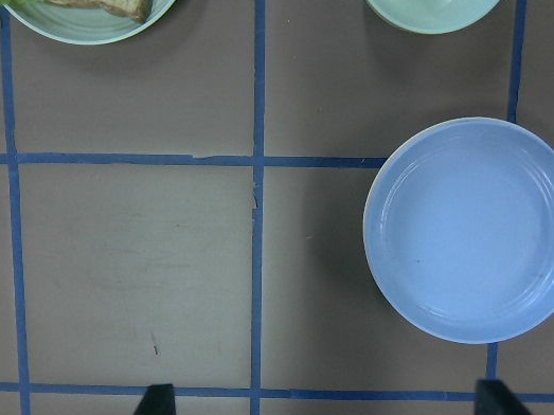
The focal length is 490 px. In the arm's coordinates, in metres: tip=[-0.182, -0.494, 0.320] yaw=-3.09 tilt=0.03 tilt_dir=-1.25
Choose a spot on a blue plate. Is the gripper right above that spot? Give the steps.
Blue plate: pixel (475, 217)
Spot straight below the gripper: (301, 245)
Offset right in the image ~ 0.171 m
Offset up in the image ~ 0.025 m
Image right, in the arm's axes = (cos(yaw), sin(yaw)) = (cos(-3.09), sin(-3.09)) = (-0.999, -0.052)
Image up, in the arm's axes = (-sin(yaw), cos(yaw)) = (0.052, -0.999)
Move = offset right * image right + offset up * image up = 0.171 * (-0.999, -0.052) + 0.025 * (0.052, -0.999) = (-0.170, -0.034) m
Target = tip + move = (-0.182, -0.494) + (-0.170, -0.034) = (-0.352, -0.528) m
Distance to move = sqrt((-0.170)**2 + (-0.034)**2) = 0.173 m
Lined up (within 0.02 m)? 0.173 >= 0.02, so no
